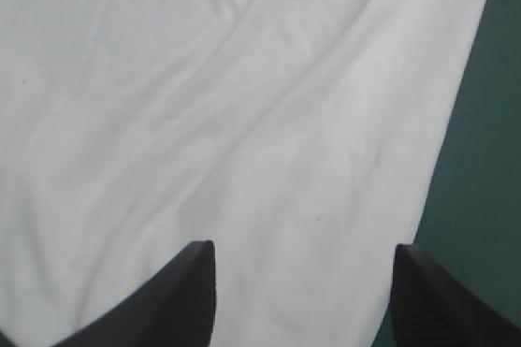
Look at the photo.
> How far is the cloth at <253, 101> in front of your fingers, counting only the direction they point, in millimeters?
approx. 206 mm
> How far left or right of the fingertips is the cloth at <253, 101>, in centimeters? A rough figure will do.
left 3 cm
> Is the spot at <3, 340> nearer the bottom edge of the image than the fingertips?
yes
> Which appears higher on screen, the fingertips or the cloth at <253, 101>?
the cloth at <253, 101>
